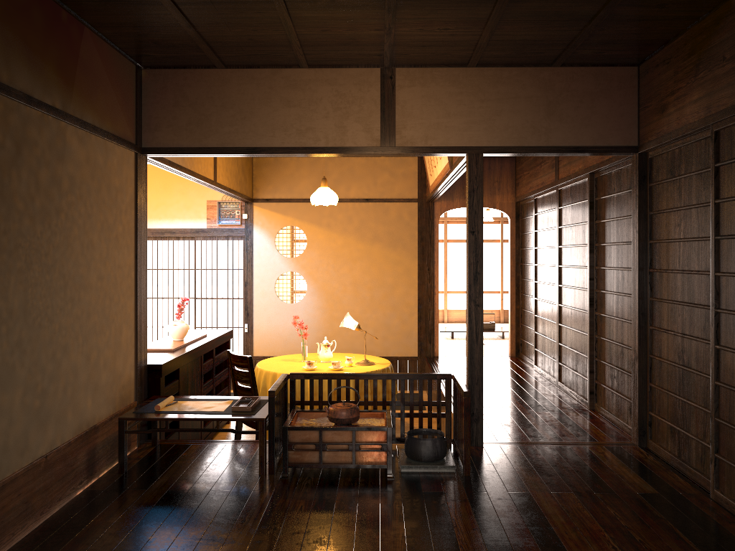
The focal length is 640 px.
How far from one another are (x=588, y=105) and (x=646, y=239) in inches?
39.2

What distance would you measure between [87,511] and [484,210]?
1453cm

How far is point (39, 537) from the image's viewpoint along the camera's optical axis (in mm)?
2934

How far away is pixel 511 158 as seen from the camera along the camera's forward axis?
8.23 m

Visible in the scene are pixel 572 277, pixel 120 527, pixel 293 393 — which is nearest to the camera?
pixel 120 527

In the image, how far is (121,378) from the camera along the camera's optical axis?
4089mm

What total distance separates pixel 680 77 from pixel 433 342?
5.09 m

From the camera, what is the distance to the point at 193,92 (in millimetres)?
4394

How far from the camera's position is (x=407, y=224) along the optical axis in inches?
325

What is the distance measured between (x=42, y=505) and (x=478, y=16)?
11.0ft

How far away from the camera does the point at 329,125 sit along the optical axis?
4379 mm

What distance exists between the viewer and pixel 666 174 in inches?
160

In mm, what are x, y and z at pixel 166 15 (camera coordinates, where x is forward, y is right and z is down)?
(3456, -1093, -1313)

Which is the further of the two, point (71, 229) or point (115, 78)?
point (115, 78)

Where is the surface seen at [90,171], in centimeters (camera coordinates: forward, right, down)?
(364, -159, -49)

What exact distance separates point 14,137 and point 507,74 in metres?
3.03

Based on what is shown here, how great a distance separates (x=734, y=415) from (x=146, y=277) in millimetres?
3698

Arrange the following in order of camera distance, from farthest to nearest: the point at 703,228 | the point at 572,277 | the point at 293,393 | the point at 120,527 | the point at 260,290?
the point at 260,290 → the point at 572,277 → the point at 293,393 → the point at 703,228 → the point at 120,527

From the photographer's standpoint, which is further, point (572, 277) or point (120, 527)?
point (572, 277)

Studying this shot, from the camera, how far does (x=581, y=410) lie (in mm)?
5369

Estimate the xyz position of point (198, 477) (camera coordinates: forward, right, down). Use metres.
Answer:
(3.73, -0.99, 1.29)

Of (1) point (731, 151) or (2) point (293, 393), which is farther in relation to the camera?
(2) point (293, 393)

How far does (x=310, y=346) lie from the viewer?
828cm
